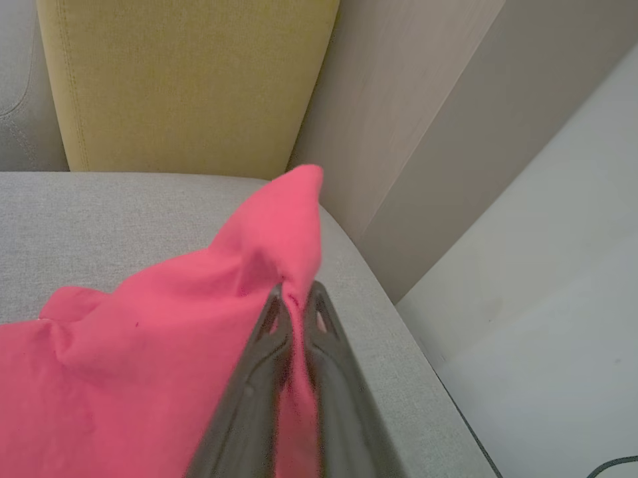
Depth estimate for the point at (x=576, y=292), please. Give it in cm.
Approx. 40.6 centimeters.

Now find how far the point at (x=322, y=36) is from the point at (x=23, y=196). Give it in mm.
Approx. 339 millimeters.

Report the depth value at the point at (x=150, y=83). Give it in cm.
Approx. 33.9 centimeters.

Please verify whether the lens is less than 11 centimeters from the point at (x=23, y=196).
Nope.

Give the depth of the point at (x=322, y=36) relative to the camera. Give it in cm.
Approx. 38.6 centimeters.

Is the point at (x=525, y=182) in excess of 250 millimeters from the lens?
Yep.

